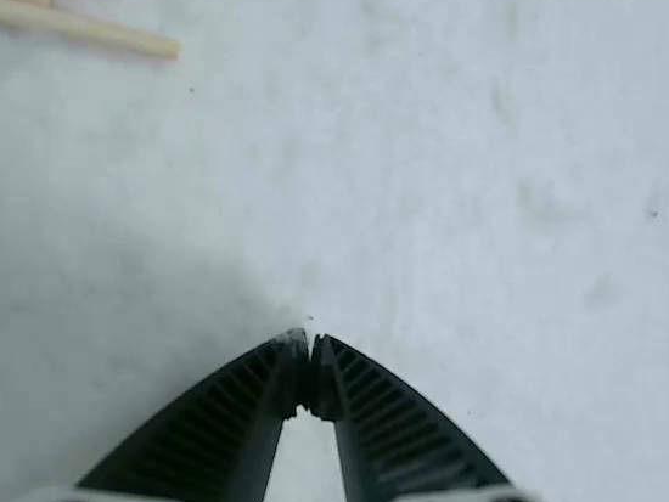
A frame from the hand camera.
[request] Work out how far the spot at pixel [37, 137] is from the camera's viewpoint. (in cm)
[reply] Roughly 13.1 centimetres.
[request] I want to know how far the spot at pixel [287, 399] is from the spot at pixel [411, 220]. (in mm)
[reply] About 68 millimetres, straight-line.
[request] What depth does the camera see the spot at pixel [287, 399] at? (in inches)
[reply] It's 4.7 inches away.
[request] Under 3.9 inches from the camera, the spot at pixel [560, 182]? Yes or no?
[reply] no
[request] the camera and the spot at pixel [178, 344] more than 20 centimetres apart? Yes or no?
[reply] no
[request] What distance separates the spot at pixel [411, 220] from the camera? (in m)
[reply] Roughly 0.162 metres.
